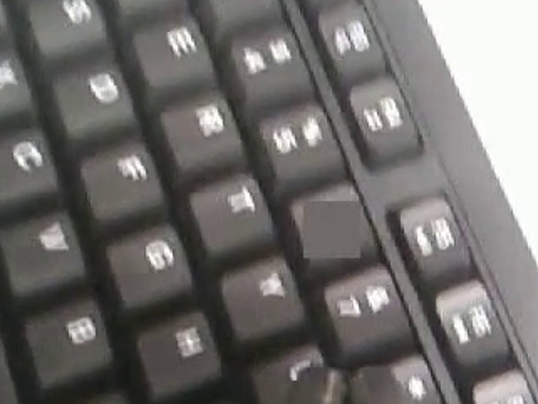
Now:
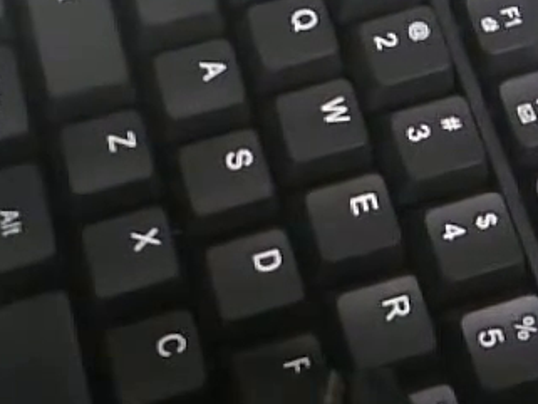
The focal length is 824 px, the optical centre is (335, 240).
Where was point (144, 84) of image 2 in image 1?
out of view
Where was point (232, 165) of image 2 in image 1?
[74, 20]
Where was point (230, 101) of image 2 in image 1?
out of view
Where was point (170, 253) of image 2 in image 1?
[25, 89]
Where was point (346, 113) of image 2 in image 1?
out of view
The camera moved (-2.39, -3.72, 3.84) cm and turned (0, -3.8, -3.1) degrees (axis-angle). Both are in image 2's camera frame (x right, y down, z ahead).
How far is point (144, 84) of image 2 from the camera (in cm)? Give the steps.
Match in image 1: out of view, so can't triangulate
Depth by eye ~ 15.2 cm
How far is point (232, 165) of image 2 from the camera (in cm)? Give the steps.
Match in image 1: (74, 20)
Lens distortion: small
Without the rotation = (74, 20) rotated by (0, 3.8, 3.1) degrees = (145, 12)
Parallax in y = 12 - 165 = -153 px
Pixels from centre = 12 - 240 = -228 px
Depth = (focal length * move down - pixels from centre * move ahead) / parallax = (824 * (-3.72) - (-228) * 3.84) / (-153) = (-3065.28 - (-875.52)) / (-153) = -2189.76 / (-153) = 14.3 cm
